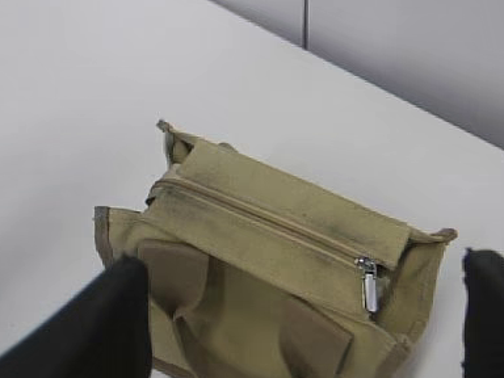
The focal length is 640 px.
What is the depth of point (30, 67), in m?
0.788
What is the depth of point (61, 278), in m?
0.640
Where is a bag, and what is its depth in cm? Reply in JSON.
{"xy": [236, 225], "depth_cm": 45.5}
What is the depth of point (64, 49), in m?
0.803
